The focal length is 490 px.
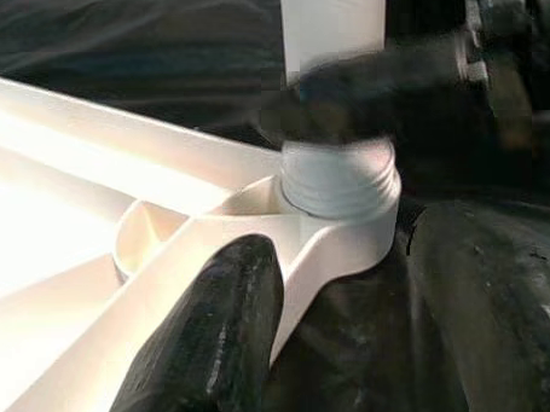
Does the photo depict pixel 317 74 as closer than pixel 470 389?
No

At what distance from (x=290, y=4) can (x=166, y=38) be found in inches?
9.34

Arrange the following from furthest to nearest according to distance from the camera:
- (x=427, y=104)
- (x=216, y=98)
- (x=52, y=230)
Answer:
(x=216, y=98) > (x=52, y=230) > (x=427, y=104)

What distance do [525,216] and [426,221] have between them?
0.14 meters

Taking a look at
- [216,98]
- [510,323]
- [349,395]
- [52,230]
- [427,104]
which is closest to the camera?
[510,323]

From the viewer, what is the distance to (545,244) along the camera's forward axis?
0.20 meters

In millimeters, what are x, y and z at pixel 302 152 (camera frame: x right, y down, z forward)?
(10, -19, 175)

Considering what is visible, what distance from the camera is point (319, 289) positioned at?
19.7 cm

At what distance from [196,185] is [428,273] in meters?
0.16

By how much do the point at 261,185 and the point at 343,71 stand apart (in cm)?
7.4

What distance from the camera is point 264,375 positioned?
0.08 m

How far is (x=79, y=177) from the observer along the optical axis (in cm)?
22.6

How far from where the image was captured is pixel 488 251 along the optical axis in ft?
0.24

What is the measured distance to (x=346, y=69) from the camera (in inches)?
5.28

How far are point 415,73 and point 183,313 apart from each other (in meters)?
0.09

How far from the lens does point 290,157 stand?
0.597 feet

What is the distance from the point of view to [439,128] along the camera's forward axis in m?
0.13

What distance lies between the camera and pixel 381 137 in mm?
141

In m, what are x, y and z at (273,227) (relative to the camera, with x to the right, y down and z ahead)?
(0.000, 0.008, 0.189)

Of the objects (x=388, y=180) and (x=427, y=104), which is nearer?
(x=427, y=104)

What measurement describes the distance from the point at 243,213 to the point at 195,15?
0.24 metres

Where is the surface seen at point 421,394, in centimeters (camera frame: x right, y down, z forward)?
(4.8, 6.2, 16.2)
